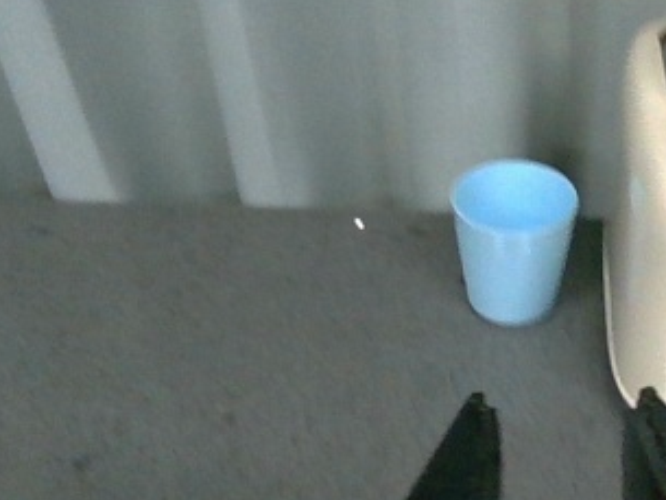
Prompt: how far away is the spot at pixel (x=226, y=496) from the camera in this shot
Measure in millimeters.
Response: 472

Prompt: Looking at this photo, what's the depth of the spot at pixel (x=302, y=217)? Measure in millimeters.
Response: 691

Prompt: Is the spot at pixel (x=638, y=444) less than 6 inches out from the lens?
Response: Yep

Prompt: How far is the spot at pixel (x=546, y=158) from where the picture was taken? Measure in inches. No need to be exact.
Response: 25

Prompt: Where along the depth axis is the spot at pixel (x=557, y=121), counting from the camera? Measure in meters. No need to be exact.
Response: 0.63

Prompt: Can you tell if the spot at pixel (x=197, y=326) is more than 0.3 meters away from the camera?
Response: Yep

